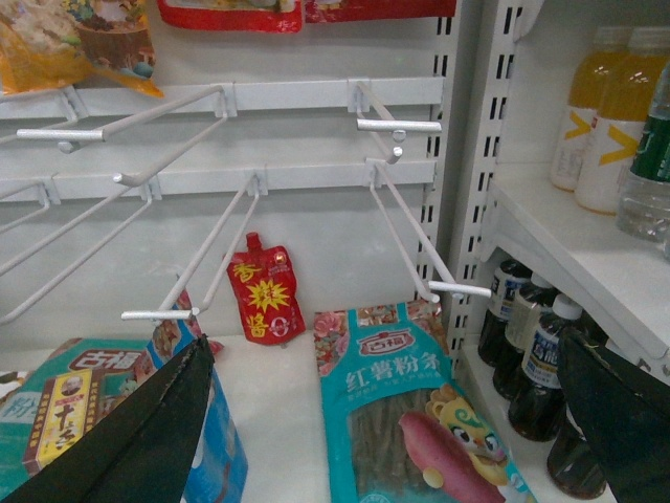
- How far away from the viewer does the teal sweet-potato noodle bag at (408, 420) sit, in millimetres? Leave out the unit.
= 467
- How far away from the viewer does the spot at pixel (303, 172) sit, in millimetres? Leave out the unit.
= 520
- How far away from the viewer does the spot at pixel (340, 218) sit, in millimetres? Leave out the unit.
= 592
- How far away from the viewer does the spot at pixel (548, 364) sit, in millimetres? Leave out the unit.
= 501
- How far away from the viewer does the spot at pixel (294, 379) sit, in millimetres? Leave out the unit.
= 587
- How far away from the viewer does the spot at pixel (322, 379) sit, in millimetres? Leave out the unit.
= 563
